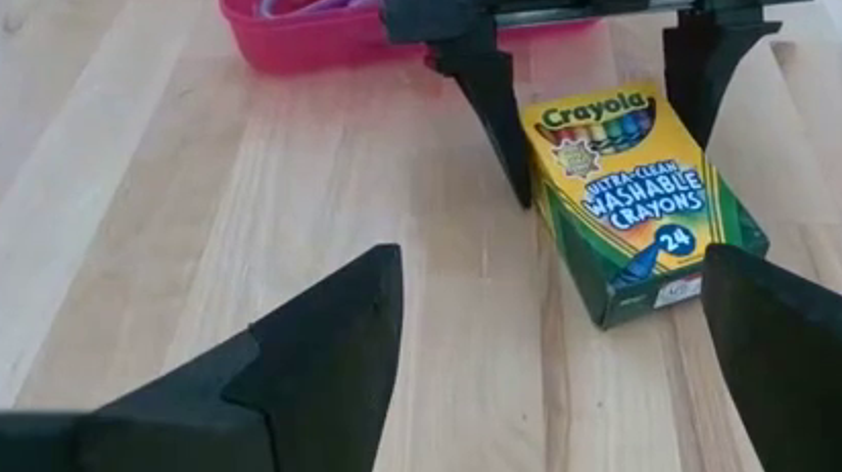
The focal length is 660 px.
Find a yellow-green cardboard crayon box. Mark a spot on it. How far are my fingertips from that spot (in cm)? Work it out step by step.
Where the fingertips would meet: pixel (559, 276), depth ~ 11.0 cm
Yellow-green cardboard crayon box: pixel (632, 201), depth ~ 27.0 cm
Forward = object depth - fingertip depth = 27.0 - 11.0 = 16.0 cm
Right of the fingertips ~ 4.5 cm
Down from the fingertips ~ -0.3 cm
Total distance = sqrt(forward**2 + right**2 + down**2) = sqrt(16.0**2 + 4.5**2 + (-0.3)**2) = 16.6 cm
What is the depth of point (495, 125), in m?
0.274
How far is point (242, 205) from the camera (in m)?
0.290
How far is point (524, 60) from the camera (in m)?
0.362
